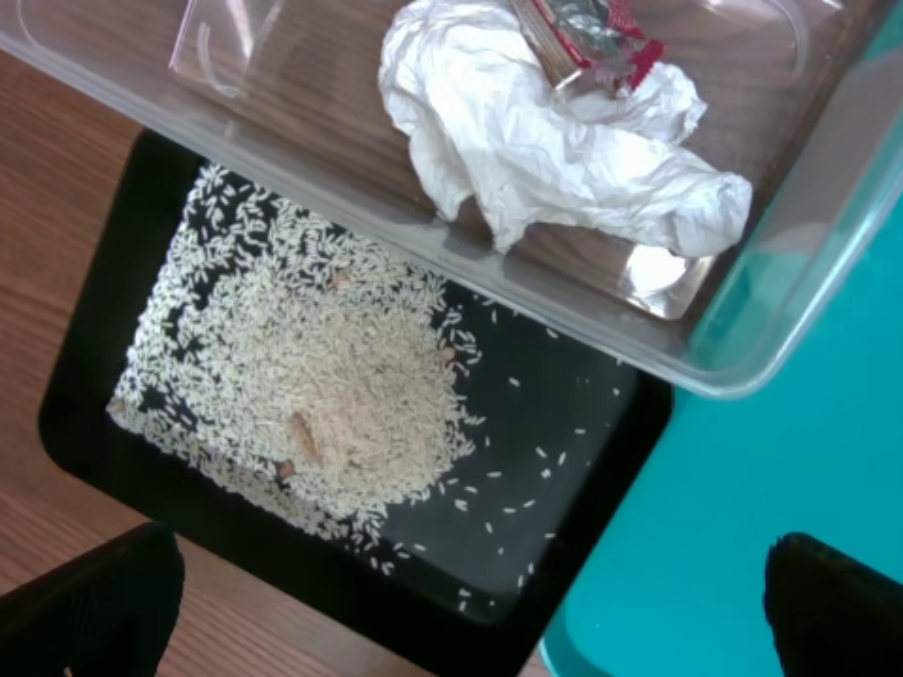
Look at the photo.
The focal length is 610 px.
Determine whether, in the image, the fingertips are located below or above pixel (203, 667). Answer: above
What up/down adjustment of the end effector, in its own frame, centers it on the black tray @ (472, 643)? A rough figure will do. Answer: down by 21 cm
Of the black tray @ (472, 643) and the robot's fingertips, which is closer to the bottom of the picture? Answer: the black tray @ (472, 643)
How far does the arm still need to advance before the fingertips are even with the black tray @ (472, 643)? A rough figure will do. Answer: 15 cm
